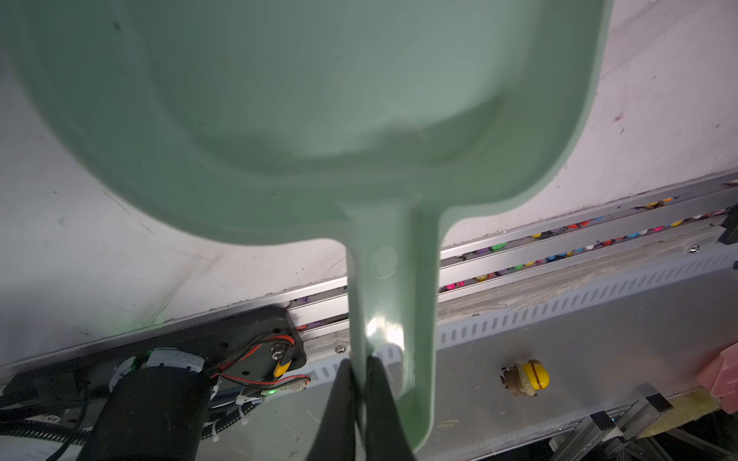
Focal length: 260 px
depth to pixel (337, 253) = 6.9in
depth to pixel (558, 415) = 18.6in
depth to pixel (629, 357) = 15.0in
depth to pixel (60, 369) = 6.7in
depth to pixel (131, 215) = 5.4in
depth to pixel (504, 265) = 8.7in
